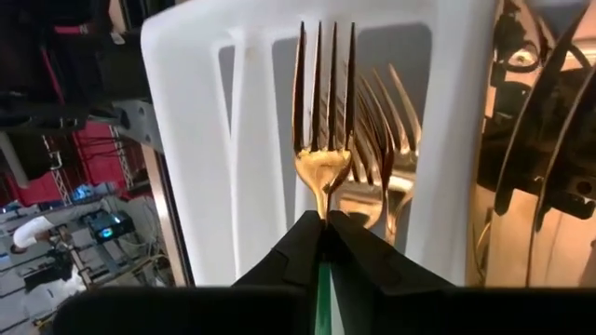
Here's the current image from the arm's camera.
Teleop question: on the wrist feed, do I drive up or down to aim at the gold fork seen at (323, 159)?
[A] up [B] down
A
